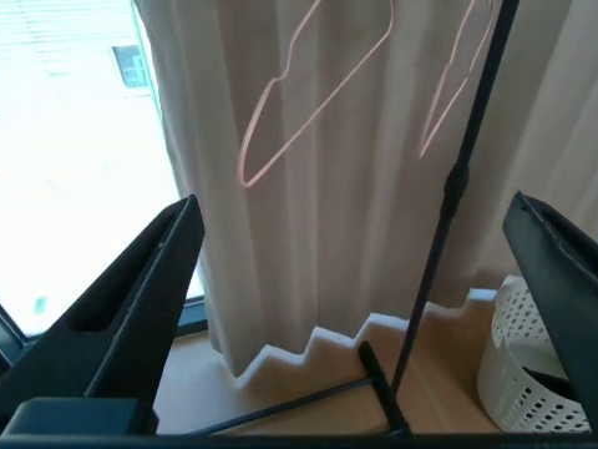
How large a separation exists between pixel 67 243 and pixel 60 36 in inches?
21.55

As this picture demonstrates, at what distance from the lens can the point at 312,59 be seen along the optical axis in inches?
27.87

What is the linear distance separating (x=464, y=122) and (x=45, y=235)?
3.535 ft

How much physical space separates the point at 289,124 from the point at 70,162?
564 millimetres

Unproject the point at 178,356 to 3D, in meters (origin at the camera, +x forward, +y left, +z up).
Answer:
(1.329, 0.380, -0.419)

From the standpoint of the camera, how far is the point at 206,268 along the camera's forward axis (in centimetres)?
93.9

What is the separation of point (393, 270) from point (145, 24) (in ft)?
2.986

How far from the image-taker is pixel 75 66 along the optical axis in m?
0.858

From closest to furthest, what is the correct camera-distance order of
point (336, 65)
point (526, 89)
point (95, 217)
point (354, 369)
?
point (336, 65), point (526, 89), point (95, 217), point (354, 369)

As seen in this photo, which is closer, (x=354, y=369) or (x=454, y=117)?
(x=454, y=117)

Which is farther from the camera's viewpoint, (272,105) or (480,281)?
(480,281)

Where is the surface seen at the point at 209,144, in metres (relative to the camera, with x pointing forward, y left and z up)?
(0.771, 0.163, 0.150)

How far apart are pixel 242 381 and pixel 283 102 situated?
35.09 inches

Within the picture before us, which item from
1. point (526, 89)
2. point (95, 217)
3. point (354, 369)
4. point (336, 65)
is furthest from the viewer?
point (354, 369)

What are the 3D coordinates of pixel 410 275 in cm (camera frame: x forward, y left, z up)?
(122.4, -34.1, -15.3)

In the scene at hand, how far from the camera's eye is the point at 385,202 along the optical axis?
3.377ft

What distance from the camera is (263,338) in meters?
1.266

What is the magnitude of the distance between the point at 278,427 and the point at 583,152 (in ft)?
3.796

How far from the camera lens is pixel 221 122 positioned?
2.486ft

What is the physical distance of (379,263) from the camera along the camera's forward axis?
3.923 feet

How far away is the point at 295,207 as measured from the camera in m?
0.908

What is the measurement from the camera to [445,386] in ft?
4.046
